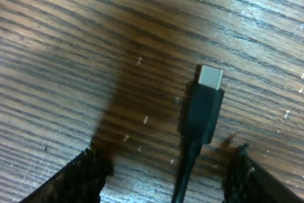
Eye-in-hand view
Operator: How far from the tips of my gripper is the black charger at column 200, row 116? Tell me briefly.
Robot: Around 22 mm to the black charger at column 200, row 116.
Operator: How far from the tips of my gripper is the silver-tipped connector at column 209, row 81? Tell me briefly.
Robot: Around 35 mm to the silver-tipped connector at column 209, row 81.
